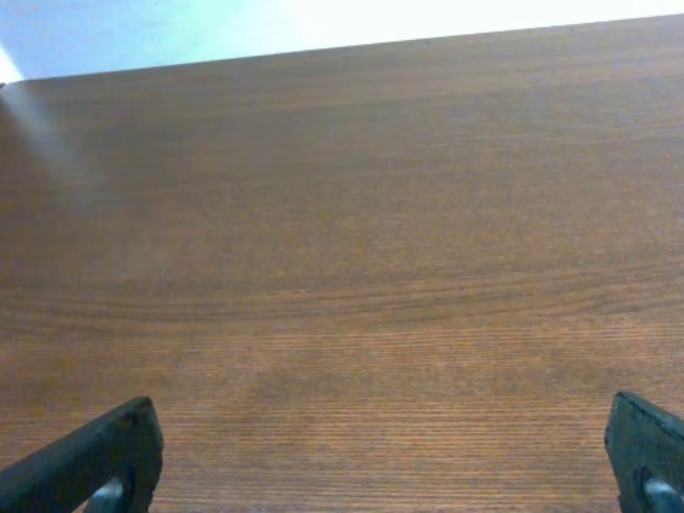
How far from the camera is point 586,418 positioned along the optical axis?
21.3cm

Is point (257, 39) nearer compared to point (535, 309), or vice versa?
point (535, 309)

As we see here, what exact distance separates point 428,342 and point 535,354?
2.30 inches

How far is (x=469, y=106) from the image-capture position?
1.407 ft

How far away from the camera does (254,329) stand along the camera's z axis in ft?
0.951

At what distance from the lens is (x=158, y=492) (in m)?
0.231

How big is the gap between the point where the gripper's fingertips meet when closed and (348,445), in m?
0.146

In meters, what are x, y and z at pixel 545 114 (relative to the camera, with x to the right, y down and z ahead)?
(0.182, -0.127, 0.398)

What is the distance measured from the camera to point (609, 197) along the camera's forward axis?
1.026ft

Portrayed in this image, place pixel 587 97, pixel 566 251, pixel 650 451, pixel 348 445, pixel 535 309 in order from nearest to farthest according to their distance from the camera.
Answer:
1. pixel 650 451
2. pixel 348 445
3. pixel 535 309
4. pixel 566 251
5. pixel 587 97

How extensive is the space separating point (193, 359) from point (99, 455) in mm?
210

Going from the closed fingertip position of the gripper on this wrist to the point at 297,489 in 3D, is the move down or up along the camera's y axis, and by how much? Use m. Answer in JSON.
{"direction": "down", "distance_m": 0.075}

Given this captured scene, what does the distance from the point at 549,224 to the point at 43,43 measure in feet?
2.148

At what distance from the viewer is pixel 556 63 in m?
0.461

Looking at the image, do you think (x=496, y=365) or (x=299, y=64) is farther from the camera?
(x=299, y=64)

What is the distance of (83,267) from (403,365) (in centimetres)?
25.5

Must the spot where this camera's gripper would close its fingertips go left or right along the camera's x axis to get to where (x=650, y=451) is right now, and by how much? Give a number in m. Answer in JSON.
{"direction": "right", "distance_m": 0.046}

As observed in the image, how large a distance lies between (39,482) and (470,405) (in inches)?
7.83

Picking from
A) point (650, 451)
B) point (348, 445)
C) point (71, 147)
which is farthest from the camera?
point (71, 147)

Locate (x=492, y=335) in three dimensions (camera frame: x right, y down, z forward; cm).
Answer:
(8.5, 4.5, 25.4)

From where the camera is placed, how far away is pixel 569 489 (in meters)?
0.194

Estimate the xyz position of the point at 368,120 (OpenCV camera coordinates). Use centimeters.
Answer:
(2.6, -12.9, 44.0)

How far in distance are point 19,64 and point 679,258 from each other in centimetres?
77.7

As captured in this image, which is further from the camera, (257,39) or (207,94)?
(257,39)

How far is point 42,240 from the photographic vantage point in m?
0.394

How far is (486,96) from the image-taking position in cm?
43.6

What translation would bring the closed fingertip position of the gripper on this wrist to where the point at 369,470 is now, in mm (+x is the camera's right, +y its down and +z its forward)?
(5, 67, 123)
